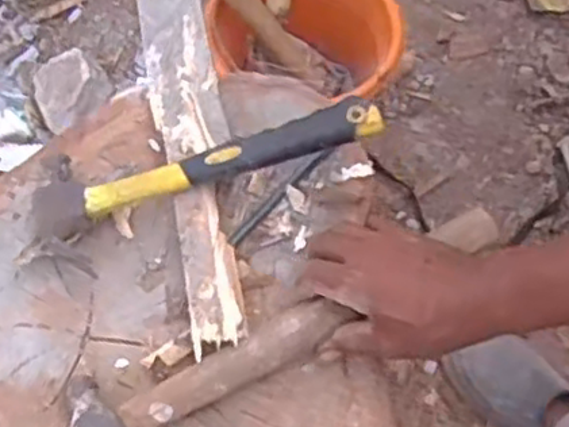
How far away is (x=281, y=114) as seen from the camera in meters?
0.702

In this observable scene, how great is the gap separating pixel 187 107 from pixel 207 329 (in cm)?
17.6

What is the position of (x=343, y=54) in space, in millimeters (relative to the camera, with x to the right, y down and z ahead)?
(80, -216, 1215)

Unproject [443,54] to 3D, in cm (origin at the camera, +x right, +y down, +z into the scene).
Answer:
(23.6, -23.6, 133.6)

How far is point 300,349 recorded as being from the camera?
1.991 ft

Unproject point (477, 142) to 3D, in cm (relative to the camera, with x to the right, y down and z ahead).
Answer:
(27.9, -10.3, 130.6)

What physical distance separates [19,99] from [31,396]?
2.678 feet

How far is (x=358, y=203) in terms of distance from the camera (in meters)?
0.678

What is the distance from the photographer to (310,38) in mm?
1210

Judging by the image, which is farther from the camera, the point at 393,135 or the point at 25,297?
the point at 393,135

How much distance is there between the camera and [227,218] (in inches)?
26.26

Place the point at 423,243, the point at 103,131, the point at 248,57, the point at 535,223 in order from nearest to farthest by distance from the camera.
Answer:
the point at 423,243 < the point at 103,131 < the point at 248,57 < the point at 535,223

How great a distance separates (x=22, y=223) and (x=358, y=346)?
26.7 centimetres

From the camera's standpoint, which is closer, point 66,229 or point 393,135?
point 66,229

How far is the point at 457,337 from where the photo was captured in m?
0.553

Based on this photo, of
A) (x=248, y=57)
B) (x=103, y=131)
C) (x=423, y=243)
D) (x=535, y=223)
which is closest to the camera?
(x=423, y=243)

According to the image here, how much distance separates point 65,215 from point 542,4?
41.13 inches

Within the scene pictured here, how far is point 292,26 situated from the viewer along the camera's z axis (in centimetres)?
119.6

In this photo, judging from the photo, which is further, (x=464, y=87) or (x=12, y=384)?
(x=464, y=87)

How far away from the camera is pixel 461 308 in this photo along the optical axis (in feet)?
1.773

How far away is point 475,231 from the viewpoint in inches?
25.03

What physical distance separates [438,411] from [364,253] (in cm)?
63.9

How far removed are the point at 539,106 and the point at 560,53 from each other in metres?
0.114
